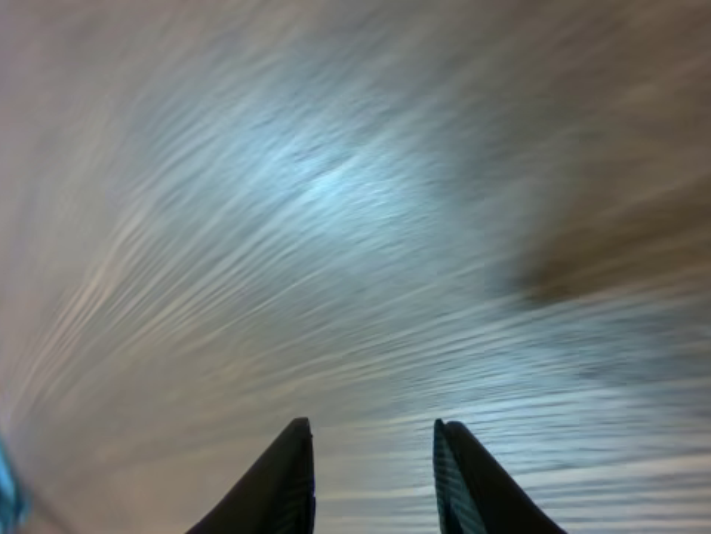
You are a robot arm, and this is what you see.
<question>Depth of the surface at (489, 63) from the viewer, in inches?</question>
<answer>That's 3.3 in.</answer>
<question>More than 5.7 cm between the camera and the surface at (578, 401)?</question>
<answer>Yes.</answer>
